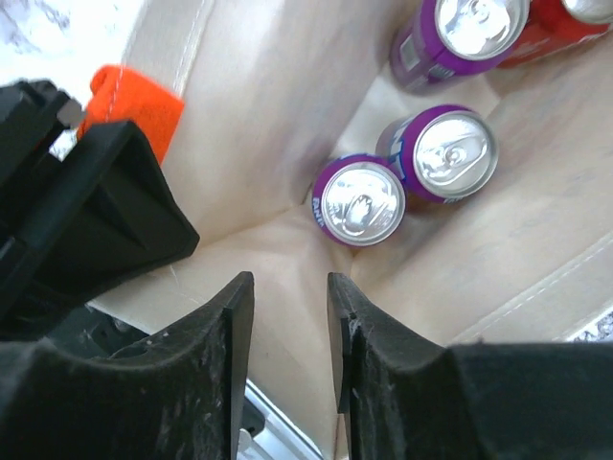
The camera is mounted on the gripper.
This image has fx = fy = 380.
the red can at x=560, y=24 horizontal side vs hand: Right
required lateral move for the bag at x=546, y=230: Right
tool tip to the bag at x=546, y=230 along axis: 3.4cm
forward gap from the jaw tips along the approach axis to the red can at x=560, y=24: 16.4cm
